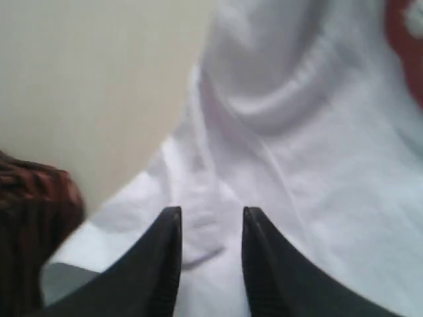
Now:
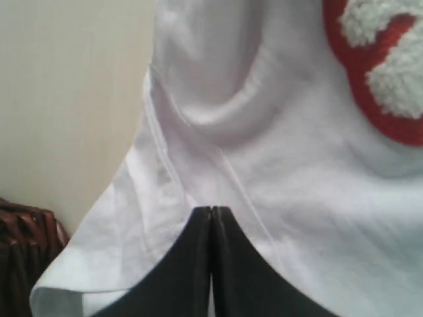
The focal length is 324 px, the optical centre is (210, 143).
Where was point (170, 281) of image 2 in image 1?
on the gripper
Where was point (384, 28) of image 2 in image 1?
out of view
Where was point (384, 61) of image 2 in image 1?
out of view
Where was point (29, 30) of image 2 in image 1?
out of view
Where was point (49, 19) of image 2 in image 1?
out of view
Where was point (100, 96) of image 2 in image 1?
[121, 59]
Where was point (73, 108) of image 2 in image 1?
[92, 70]
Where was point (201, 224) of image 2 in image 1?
on the gripper
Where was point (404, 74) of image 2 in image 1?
out of view
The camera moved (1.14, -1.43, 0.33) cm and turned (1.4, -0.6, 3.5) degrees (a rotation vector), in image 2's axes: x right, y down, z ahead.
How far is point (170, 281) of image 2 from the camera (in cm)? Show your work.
In image 1: it moves with the camera, so can't triangulate
Depth ≈ 7.1 cm
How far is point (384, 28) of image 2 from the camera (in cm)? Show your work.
In image 1: out of view, so can't triangulate
Depth ≈ 11.3 cm
